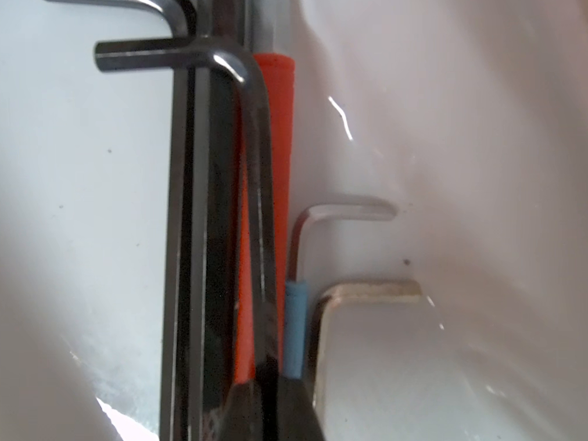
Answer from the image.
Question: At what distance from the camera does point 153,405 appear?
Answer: 12 centimeters

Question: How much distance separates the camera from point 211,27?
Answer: 9 centimeters

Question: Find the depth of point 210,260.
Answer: 10 centimeters

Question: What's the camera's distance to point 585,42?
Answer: 12 centimeters

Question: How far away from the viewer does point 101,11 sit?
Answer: 9 centimeters

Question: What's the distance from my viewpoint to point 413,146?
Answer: 12 centimeters

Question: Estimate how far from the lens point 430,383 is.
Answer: 13 centimeters

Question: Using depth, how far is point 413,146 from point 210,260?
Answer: 7 centimeters

